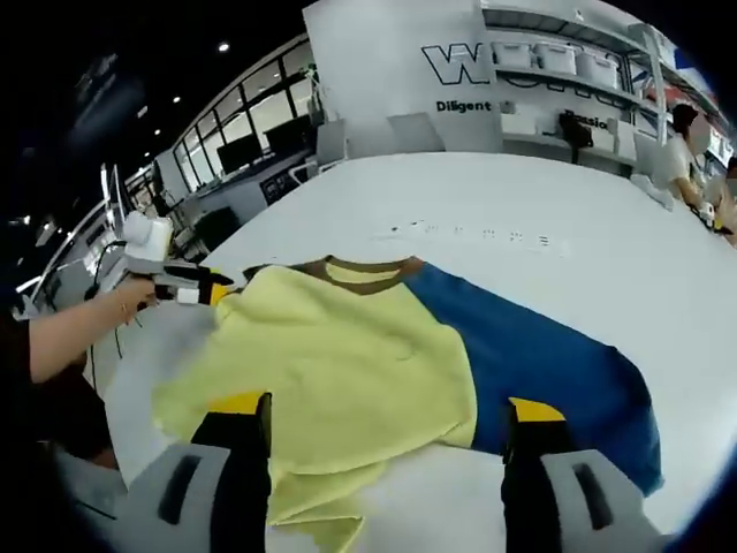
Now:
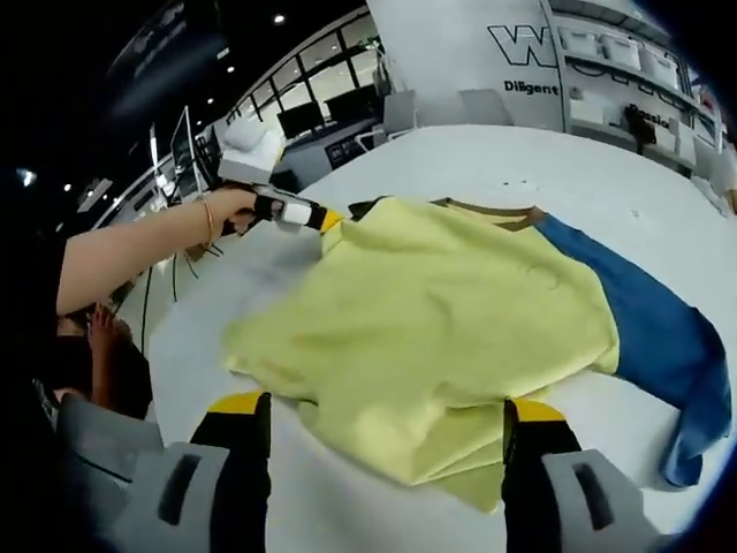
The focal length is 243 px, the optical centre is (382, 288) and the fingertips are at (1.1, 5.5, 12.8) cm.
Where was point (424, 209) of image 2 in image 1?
[294, 279]
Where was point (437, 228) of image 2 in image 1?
[303, 299]
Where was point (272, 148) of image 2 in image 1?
[160, 240]
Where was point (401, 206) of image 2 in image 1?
[275, 278]
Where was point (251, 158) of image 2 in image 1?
[145, 251]
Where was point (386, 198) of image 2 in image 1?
[263, 271]
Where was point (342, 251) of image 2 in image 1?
[232, 322]
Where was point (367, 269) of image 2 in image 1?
[247, 342]
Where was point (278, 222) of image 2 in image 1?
[176, 301]
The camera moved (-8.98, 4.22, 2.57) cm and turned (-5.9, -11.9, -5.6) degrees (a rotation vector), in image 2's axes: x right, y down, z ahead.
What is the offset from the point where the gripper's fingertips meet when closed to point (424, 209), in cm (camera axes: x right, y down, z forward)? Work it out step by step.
Match in image 1: (294, 279)
Lens distortion: too large to triangulate
Depth by eye ~ 26.0 cm
Right of the camera ~ 4.7 cm
Down from the camera ~ -9.0 cm
Offset = (right, down, depth) - fingertips = (4.7, -9.0, 26.0) - (1.1, 5.5, 12.8) = (3.6, -14.5, 13.2) cm
Between the fingers? no
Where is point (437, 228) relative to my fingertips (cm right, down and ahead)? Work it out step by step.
Match in image 1: (303, 299)
Lens distortion: small
Without the rotation = (303, 299) rotated by (5.9, 11.9, 5.6) degrees = (356, 269)
Shift in x = 356 - 437 = -81 px
Pixels from centre = 356 - 382 = -26 px
Depth = (focal length * move right - pixels from centre * move ahead) / shift = (243 * (-8.98) - (-26) * 2.57) / (-81) = (-2182.14 - (-66.82)) / (-81) = -2115.32 / (-81) = 26.1 cm
Right of the camera ~ 6.1 cm
Down from the camera ~ -6.7 cm
Offset = (right, down, depth) - fingertips = (6.1, -6.7, 26.1) - (1.1, 5.5, 12.8) = (5.0, -12.2, 13.3) cm
Between the fingers? no
